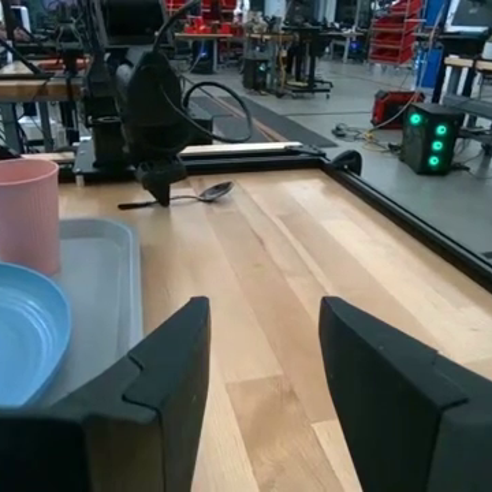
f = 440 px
Question: If you were aiming the camera, would you swing it right or left to put the cup at <14, 185> dead centre?
Answer: left

Question: If a marble started at the cup at <14, 185> and rolled straight toward the left edge of the photo, would it cross the photo's centre line?
Answer: no

